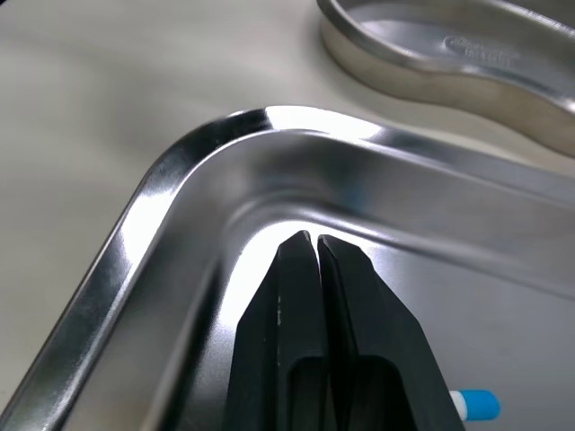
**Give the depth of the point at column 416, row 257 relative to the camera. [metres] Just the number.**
0.121

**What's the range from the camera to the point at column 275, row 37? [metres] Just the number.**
0.174

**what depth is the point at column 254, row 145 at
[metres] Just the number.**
0.108

